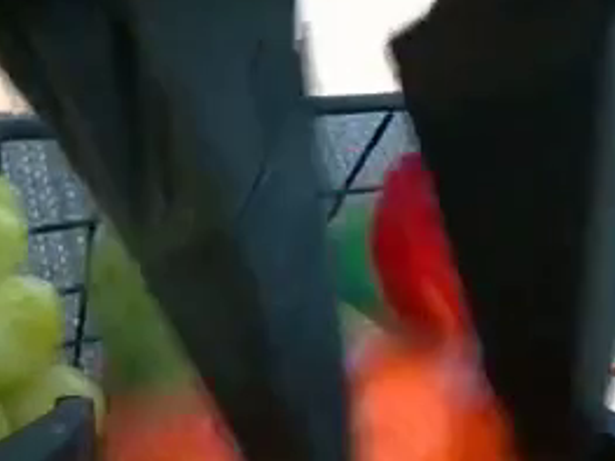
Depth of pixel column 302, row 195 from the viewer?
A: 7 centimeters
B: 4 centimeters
A: 7 centimeters
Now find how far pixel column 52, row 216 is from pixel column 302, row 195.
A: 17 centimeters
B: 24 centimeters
B: 24 centimeters
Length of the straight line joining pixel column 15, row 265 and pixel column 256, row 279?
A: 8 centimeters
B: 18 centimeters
A: 8 centimeters
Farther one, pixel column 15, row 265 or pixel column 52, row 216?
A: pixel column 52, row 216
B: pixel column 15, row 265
A: pixel column 52, row 216
